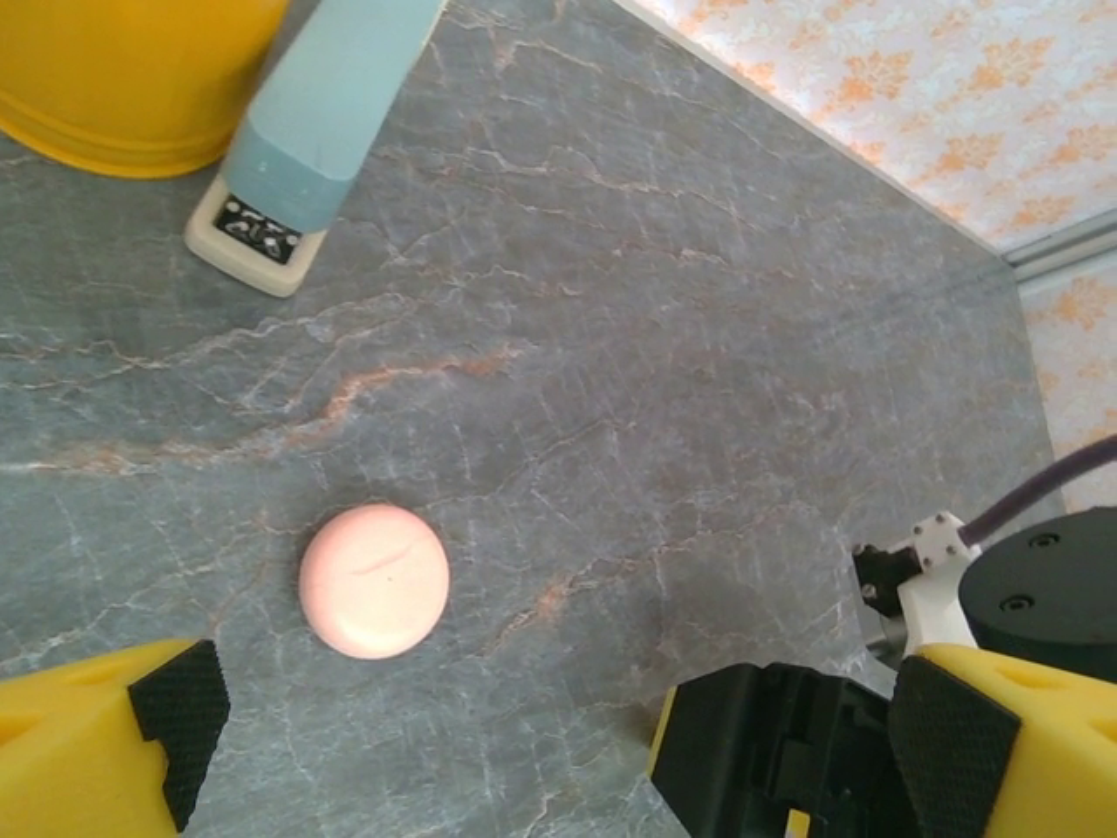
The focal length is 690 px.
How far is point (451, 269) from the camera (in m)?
0.29
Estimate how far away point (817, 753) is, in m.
0.21
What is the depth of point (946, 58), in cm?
48.6
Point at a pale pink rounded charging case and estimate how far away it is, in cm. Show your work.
Location: (374, 576)
Endpoints: (374, 505), (374, 659)
Apparent span = 659 - 505 = 154 px
True span: about 4.8 cm
Distance = focal length * true span / apparent span = 690 * 4.8 / 154 = 21.5 cm
